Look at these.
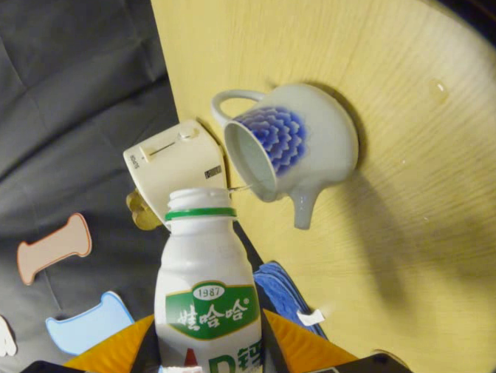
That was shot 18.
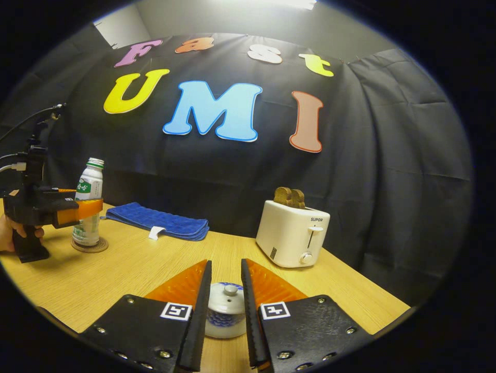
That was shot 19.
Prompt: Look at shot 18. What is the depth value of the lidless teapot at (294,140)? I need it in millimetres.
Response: Approximately 112 mm.

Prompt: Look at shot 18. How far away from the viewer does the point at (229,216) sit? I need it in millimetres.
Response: Around 111 mm.

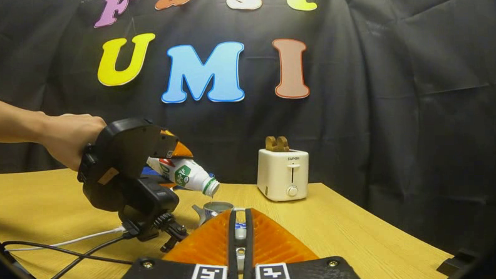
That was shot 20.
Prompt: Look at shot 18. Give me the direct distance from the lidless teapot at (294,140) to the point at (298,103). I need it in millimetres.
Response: Roughly 25 mm in a straight line.

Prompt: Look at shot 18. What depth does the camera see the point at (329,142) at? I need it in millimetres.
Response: 116 mm from the camera.

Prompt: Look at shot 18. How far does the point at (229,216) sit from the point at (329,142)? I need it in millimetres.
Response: About 66 mm, straight-line.

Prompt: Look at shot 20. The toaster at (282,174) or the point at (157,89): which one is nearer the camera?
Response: The toaster at (282,174) is nearer.

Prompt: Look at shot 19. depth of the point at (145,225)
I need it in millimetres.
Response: About 413 mm from the camera.

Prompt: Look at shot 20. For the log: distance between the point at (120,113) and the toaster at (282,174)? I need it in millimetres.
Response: Around 745 mm.

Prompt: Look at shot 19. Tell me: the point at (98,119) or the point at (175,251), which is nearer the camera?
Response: The point at (175,251) is closest.

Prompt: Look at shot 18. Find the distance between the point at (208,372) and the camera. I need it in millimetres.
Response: 73 mm or so.

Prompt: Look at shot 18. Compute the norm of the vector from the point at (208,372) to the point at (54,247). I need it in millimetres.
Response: Straight line: 690 mm.

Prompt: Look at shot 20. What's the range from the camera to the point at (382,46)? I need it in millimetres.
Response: It's about 583 mm away.

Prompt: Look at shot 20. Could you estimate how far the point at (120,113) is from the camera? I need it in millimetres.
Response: Approximately 758 mm.

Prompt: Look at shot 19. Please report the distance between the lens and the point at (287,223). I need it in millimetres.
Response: It's about 361 mm away.

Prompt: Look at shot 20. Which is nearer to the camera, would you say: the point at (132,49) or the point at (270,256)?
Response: Closer: the point at (270,256)

